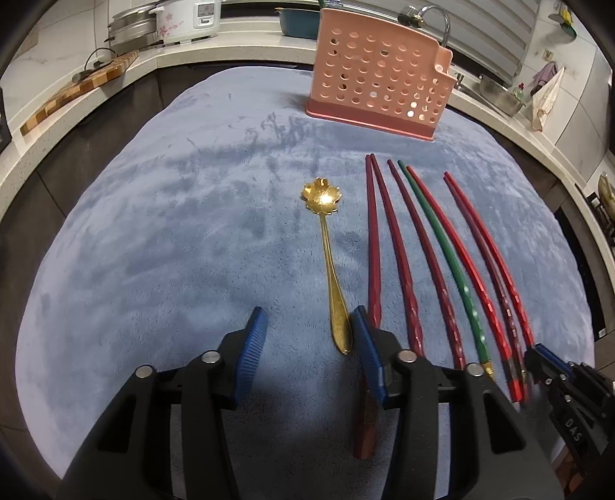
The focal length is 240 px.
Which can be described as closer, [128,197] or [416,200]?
[128,197]

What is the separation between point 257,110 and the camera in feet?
0.834

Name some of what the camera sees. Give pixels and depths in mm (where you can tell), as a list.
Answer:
- sink tap [446, 29]
- gold spoon [330, 269]: 141 mm
- rice cooker [184, 19]
- pink perforated utensil holder [379, 75]: 210 mm
- wooden cutting board [77, 92]
- counter [173, 57]

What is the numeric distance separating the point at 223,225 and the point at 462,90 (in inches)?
46.27

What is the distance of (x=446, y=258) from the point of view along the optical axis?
159mm

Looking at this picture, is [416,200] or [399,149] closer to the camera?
[416,200]

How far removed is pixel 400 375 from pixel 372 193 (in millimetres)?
147

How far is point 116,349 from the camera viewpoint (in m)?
0.093

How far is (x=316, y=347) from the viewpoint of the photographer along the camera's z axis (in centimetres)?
11.4

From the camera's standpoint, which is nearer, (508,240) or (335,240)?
(335,240)

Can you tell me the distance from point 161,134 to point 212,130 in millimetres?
69

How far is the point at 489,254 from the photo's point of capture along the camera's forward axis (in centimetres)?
17.1

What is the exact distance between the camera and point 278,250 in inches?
5.60

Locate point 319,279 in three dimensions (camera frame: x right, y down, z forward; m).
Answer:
(0.006, 0.017, 0.136)

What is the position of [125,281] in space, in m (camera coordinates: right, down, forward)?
(-0.113, 0.020, 0.113)

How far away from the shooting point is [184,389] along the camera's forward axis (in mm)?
54

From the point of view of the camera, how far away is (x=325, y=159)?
20.4cm

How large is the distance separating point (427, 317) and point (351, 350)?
0.056 m
